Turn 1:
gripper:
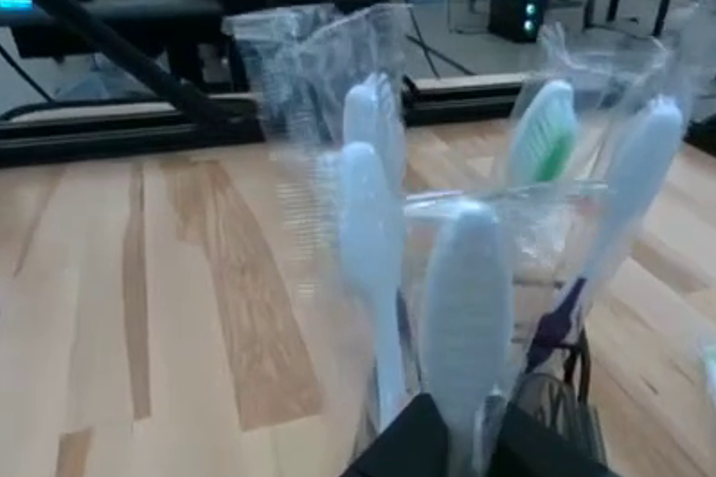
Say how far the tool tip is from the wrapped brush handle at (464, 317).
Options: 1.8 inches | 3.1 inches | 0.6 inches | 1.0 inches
1.0 inches
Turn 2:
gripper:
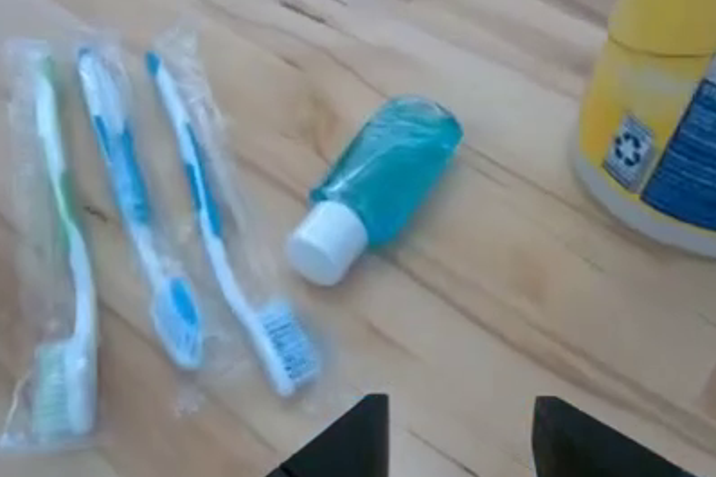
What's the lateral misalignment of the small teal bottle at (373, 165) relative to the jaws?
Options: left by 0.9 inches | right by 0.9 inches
left by 0.9 inches
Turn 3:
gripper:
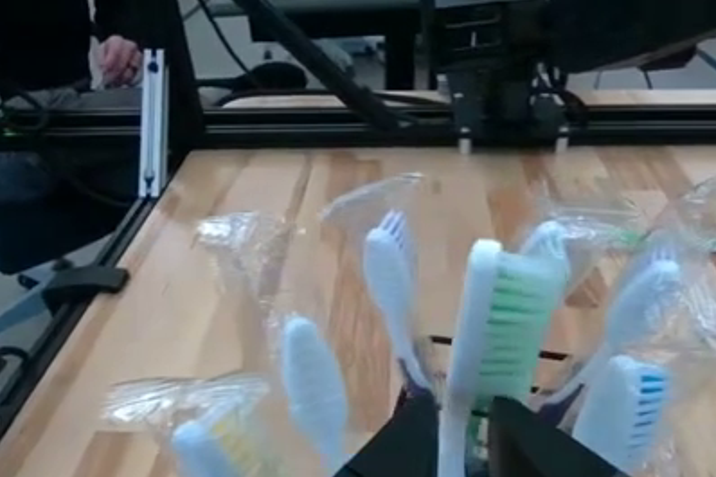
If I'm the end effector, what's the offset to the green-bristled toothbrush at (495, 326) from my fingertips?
Right by 0.3 inches, up by 0.5 inches, forward by 0.5 inches.
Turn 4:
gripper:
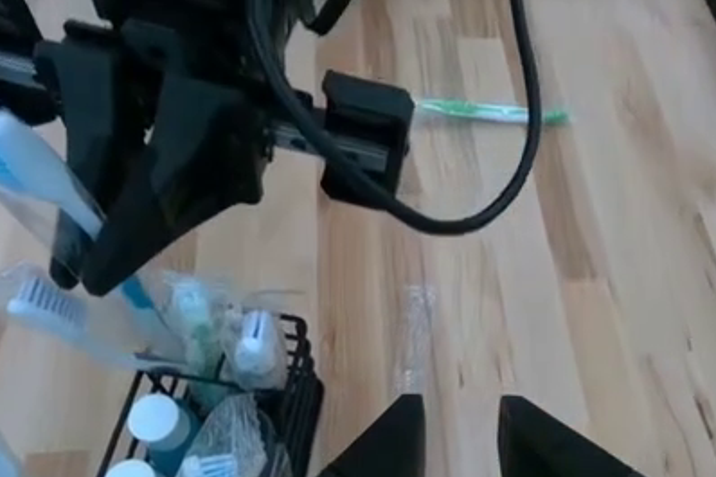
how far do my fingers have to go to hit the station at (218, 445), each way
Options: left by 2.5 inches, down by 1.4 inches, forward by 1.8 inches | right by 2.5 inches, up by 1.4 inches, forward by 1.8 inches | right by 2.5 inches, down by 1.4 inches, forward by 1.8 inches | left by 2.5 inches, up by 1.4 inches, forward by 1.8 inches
left by 2.5 inches, down by 1.4 inches, forward by 1.8 inches
